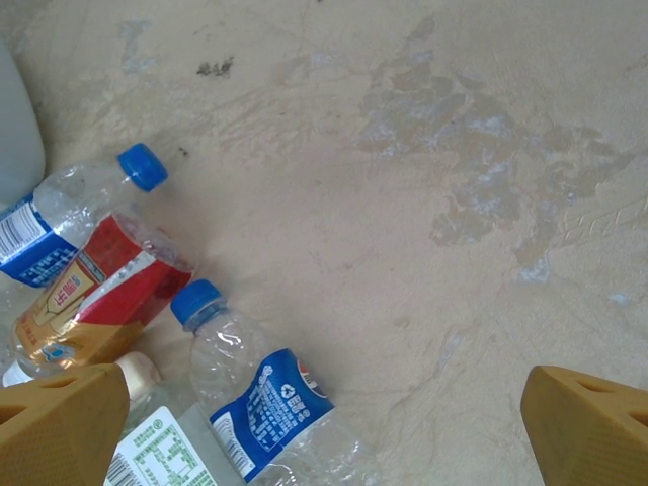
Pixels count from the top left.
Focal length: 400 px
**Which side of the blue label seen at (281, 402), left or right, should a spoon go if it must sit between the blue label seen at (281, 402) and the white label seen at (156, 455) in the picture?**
left

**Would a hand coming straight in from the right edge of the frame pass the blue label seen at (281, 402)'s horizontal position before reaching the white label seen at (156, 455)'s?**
yes

